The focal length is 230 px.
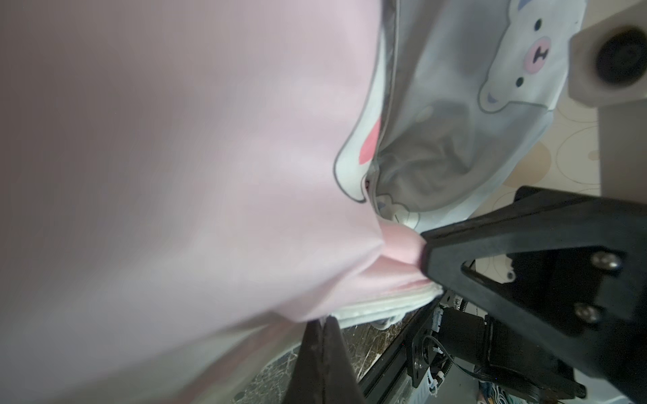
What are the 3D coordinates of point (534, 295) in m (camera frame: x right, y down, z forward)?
(0.106, 0.045, 0.113)

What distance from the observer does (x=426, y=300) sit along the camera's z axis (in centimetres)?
11.7

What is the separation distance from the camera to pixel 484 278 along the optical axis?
109 millimetres

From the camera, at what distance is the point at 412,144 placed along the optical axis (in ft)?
0.593

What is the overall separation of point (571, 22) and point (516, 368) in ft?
1.057

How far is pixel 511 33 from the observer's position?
13.9cm

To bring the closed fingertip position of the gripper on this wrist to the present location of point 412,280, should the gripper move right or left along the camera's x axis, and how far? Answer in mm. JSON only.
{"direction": "right", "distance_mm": 44}

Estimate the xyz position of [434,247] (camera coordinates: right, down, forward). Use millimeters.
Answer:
(51, 20, 102)

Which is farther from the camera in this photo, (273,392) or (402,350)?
(402,350)

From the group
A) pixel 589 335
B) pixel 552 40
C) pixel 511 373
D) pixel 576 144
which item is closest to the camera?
pixel 589 335

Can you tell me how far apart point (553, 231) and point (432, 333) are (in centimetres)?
33.0

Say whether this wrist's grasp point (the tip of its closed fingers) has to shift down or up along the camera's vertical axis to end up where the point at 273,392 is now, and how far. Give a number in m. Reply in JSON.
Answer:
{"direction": "down", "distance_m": 0.076}

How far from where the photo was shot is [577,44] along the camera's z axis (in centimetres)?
9.9

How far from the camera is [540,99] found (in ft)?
0.532

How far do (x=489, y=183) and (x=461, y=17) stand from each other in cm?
11.7

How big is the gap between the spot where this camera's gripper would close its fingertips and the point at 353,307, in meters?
0.016

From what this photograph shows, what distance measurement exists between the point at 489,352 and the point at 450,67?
0.330 m

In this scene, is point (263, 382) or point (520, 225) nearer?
point (520, 225)

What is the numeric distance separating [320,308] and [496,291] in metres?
0.078

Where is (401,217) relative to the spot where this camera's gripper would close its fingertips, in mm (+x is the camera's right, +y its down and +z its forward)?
(66, -36, 90)

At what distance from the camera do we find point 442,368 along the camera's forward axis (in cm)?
35.2

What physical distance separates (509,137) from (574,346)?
0.133 metres

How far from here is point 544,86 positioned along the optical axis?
15.8 cm

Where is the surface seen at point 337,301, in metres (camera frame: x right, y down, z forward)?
(0.007, 0.039, 0.092)

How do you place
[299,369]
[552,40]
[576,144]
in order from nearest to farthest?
1. [299,369]
2. [552,40]
3. [576,144]

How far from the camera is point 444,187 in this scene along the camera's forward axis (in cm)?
18.4

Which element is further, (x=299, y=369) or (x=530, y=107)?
(x=530, y=107)
